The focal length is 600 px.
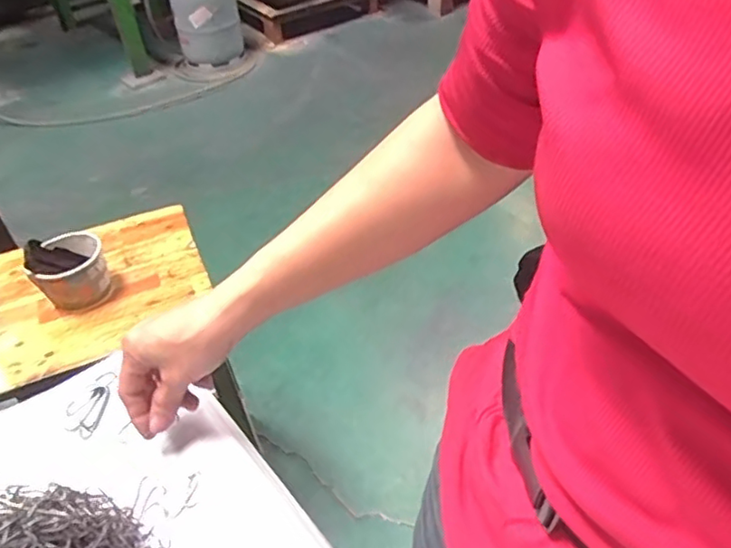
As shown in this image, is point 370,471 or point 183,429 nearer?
point 183,429

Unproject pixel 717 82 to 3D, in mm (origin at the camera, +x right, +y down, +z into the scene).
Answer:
(89, -48, 151)

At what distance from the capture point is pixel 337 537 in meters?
1.264

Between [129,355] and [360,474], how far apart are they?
1.048 meters

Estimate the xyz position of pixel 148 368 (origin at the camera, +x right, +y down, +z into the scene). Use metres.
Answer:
(-0.158, 0.069, 0.437)

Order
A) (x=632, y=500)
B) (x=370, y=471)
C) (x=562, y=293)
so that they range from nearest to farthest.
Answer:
(x=632, y=500) < (x=562, y=293) < (x=370, y=471)

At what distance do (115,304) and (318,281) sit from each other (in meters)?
0.542

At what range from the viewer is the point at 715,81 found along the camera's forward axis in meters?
0.152

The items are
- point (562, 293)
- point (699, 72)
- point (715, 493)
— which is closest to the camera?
point (699, 72)

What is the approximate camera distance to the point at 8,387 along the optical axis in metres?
0.761

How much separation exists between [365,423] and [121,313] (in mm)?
819

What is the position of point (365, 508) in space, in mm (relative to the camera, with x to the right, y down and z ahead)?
(1, 509, 1298)

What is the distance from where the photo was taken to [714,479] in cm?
21.3

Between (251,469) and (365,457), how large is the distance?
1.003 m

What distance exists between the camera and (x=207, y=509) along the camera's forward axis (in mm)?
437

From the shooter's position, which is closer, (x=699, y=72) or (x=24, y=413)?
(x=699, y=72)

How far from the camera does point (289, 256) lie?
16.02 inches

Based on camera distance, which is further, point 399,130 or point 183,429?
point 183,429

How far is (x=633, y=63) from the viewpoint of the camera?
168 millimetres

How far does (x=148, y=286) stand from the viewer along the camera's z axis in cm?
89.1

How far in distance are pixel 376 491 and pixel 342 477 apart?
0.310 ft

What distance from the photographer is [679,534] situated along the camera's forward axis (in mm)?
226

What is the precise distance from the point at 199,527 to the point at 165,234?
0.653 metres
